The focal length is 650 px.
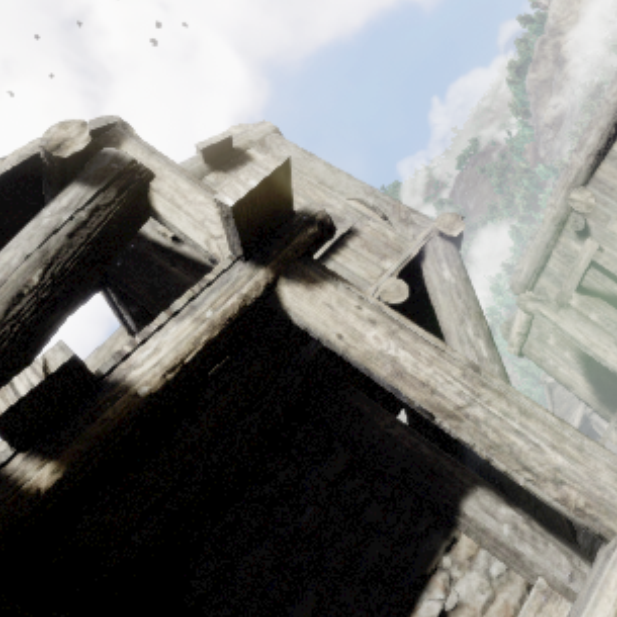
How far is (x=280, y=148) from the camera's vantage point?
7.72 metres

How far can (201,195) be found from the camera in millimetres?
4571

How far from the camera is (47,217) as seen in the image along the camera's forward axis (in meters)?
4.39

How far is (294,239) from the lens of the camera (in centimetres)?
423

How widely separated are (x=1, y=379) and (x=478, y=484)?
369 centimetres

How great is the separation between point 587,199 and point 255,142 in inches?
222

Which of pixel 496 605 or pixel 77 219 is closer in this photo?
pixel 77 219

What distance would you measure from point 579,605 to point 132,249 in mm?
5235

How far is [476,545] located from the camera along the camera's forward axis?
5427mm

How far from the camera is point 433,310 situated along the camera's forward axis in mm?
7210

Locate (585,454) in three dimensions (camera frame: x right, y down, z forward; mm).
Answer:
(1476, 751, 3430)

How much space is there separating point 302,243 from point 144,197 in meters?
1.22

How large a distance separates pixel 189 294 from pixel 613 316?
867cm

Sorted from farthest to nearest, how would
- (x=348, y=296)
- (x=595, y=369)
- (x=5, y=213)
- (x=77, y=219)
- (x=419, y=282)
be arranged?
(x=595, y=369) → (x=419, y=282) → (x=5, y=213) → (x=77, y=219) → (x=348, y=296)

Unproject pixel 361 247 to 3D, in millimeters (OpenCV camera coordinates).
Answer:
(595, -704, 7075)

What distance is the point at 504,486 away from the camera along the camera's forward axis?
19.0 ft

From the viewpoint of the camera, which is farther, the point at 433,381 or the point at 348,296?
the point at 348,296

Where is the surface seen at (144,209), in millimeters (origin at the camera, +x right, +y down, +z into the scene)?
(-1124, -730, 4664)

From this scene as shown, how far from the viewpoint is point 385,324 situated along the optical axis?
3930 mm

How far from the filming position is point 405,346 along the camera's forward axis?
3.84m

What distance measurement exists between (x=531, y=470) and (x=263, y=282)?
1.90m

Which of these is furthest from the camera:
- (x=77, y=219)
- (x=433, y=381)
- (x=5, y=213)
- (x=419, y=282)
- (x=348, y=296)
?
(x=419, y=282)
